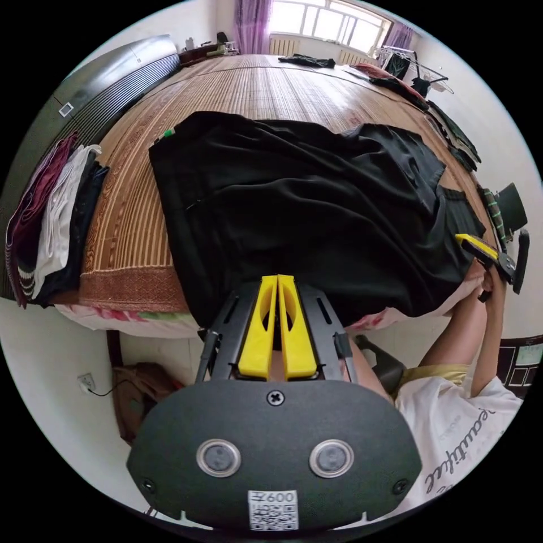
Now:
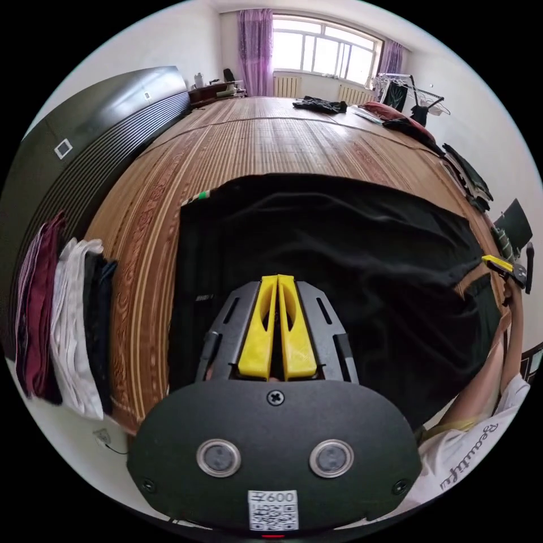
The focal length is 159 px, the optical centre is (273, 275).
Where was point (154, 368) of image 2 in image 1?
[120, 218]
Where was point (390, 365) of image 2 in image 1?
[323, 195]
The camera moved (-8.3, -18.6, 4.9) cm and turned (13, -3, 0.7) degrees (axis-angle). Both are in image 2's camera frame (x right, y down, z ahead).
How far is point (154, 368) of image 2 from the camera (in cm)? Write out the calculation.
Same point in image 1: (120, 218)
Lens distortion: too large to triangulate
Depth by eye ≈ 17.0 cm
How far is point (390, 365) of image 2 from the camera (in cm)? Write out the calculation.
Same point in image 1: (323, 195)
Lens distortion: too large to triangulate
Depth by eye ≈ 16.2 cm
